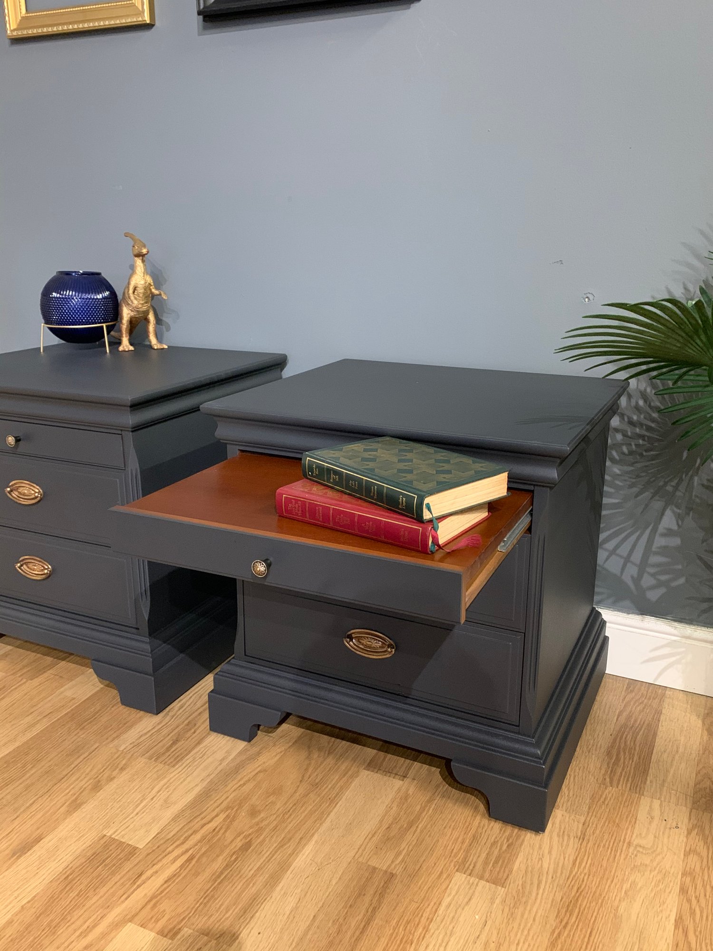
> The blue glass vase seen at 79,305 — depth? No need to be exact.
Close to 208 centimetres.
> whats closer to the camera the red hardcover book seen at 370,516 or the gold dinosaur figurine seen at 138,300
Closer: the red hardcover book
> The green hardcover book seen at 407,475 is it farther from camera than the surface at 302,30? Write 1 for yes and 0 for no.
0
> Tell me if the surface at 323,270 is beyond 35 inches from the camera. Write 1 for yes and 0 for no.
1
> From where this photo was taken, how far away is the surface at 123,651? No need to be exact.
Looks like 187 centimetres.
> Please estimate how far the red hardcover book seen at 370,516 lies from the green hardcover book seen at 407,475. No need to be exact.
That's roughly 7 centimetres.
